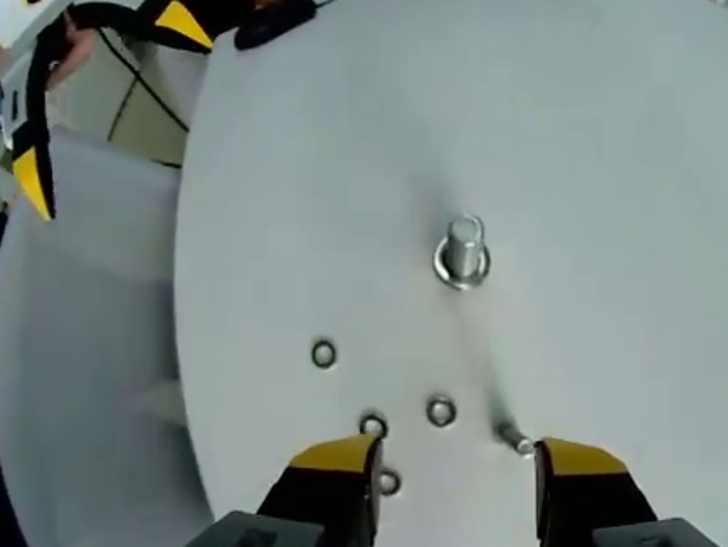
closest to cam between point 301,64 and point 478,493? Use a full sentence. Answer: Between point 301,64 and point 478,493, the one more in the foreground is point 478,493.
What is the distance between the camera and point 389,101, in mm? Use a full sentence. Answer: The range from the camera to point 389,101 is 286 mm.
I want to know how far point 170,409 is from the camera. Measure in mm. Use a full sentence. Answer: Point 170,409 sits 251 mm from the camera.
Tell me the distance between point 700,350 and point 537,260. Measure in mm. Use a full sentence. Answer: As the crow flies, point 700,350 to point 537,260 is 148 mm.
Would point 537,260 be more than 110 mm from the camera in this shot? Answer: Yes
Looking at this photo, what's the depth of point 448,379, in mm? Use a full sentence. Answer: Relative to the camera, point 448,379 sits at a depth of 209 mm.
distance from camera to point 700,350, in mm? Use a full sentence. Answer: The z-distance from the camera to point 700,350 is 168 mm.
